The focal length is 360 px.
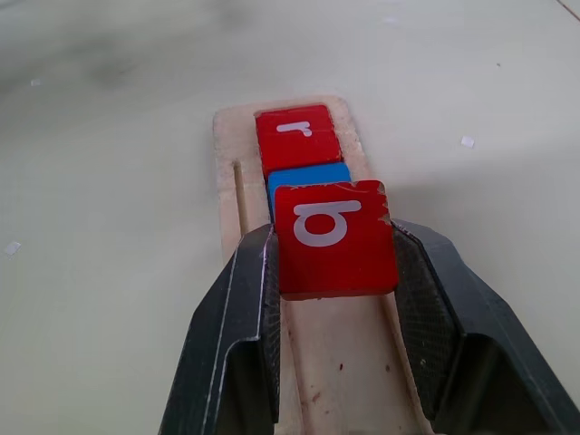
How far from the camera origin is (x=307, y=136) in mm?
145

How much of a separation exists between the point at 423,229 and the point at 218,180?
8.3 cm

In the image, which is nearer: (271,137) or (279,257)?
(279,257)

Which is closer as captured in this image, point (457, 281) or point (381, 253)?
point (457, 281)

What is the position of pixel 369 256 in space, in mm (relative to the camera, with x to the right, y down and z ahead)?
(22, 10, 92)

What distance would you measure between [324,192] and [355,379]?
55mm

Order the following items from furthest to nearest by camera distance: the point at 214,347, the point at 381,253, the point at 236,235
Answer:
the point at 236,235 > the point at 381,253 > the point at 214,347

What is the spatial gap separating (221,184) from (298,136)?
3.7 centimetres

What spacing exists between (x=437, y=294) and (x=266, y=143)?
0.315 feet

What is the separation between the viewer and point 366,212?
97 mm

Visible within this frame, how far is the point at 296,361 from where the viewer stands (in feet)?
0.35

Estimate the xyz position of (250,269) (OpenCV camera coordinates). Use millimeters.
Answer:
(-7, 11, 75)

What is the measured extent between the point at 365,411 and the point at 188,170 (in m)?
0.11

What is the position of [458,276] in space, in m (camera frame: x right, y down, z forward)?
(0.033, 0.011, 0.067)

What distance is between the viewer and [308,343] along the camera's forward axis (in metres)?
0.11

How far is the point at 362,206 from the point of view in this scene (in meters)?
0.10

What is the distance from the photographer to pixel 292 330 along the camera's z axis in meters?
0.11

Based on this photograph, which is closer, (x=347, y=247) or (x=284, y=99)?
(x=347, y=247)

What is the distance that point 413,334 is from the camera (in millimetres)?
77

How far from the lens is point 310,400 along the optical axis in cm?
10.2

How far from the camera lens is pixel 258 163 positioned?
0.14m

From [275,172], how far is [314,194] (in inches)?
1.43

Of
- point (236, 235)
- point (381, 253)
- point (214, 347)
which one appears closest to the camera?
point (214, 347)
